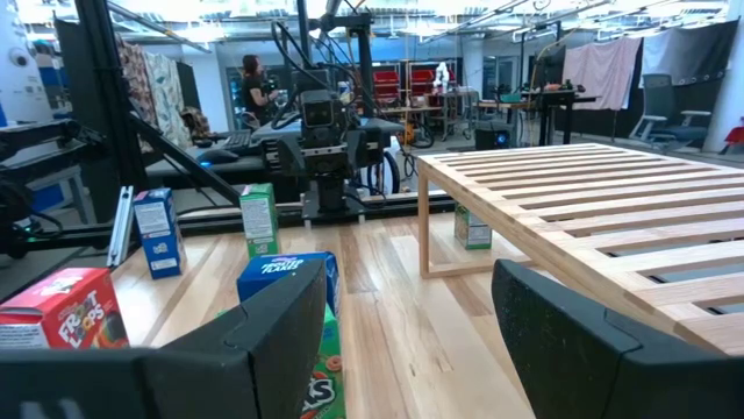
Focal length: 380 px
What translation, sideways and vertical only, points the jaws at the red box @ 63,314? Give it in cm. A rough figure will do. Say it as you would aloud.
left by twenty-three centimetres / down by eleven centimetres
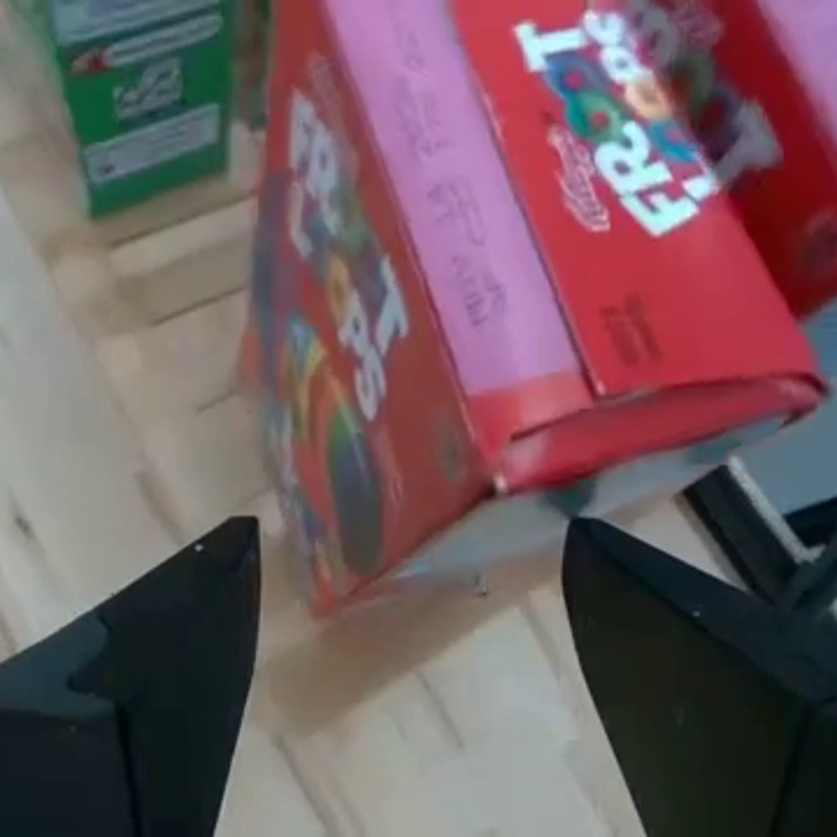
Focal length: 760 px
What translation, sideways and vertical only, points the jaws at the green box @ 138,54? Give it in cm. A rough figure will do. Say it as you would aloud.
left by five centimetres / up by seven centimetres
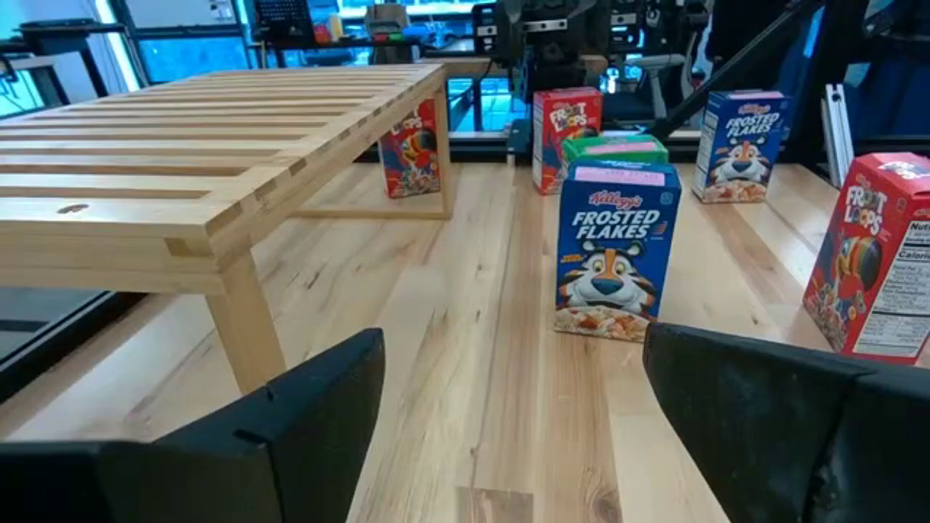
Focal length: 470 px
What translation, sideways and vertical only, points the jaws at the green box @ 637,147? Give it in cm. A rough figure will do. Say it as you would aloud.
right by twelve centimetres / up by two centimetres
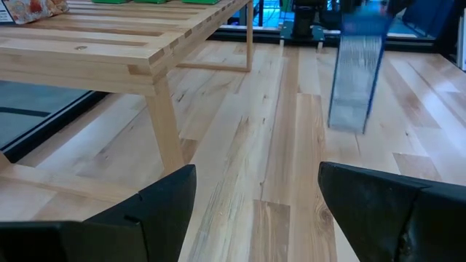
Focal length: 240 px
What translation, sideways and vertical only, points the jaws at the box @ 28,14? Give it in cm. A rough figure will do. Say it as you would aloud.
left by twenty centimetres / up by eight centimetres
